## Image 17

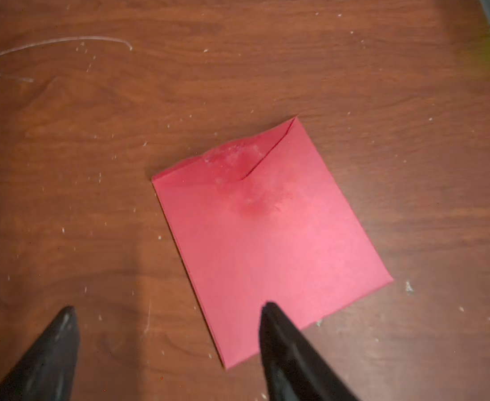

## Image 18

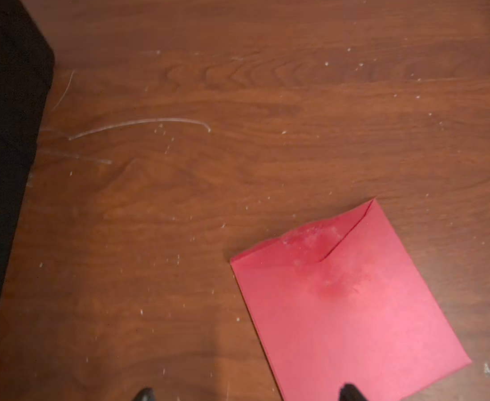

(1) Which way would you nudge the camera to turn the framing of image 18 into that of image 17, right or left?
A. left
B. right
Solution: B
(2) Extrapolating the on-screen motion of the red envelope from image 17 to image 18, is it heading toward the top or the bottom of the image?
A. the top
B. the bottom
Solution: B
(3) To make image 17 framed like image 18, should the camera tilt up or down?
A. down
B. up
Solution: B
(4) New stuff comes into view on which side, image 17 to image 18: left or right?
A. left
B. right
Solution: A
